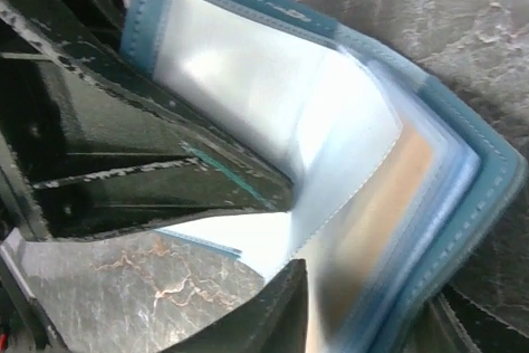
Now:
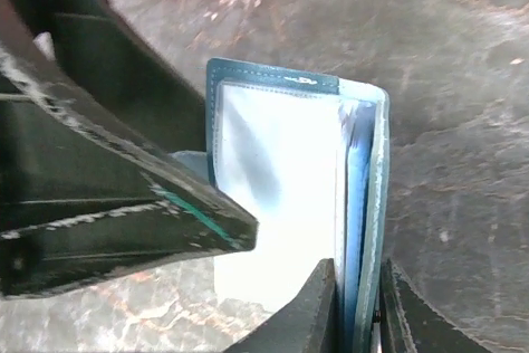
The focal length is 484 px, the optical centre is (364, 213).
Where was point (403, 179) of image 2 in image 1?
hidden
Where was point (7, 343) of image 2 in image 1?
[80, 312]
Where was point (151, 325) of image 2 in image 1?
[173, 300]
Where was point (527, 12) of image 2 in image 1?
out of view
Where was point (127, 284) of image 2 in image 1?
[151, 258]
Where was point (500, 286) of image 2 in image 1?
[502, 265]
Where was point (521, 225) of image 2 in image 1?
[526, 180]
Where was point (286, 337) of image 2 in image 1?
on the gripper
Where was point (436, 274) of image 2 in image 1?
hidden
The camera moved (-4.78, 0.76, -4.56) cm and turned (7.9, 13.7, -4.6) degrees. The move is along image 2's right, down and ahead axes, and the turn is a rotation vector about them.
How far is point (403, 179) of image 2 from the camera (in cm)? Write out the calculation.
Match in image 1: hidden, so can't triangulate
Estimated depth ≈ 20.7 cm
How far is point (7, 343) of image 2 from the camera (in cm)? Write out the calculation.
Match in image 1: (80, 312)
Lens distortion: small
Corrected for the turn = (80, 312) rotated by (-7.9, -13.7, 4.6) degrees = (-135, 378)
Disparity in x = -135 - 7 = -142 px
Pixels from centre = -135 - 364 = -499 px
Depth = (focal length * move right - pixels from centre * move ahead) / disparity = (484 * (-4.78) - (-499) * (-4.56)) / (-142) = (-2313.52 - 2275.44) / (-142) = -4588.96 / (-142) = 32.3 cm
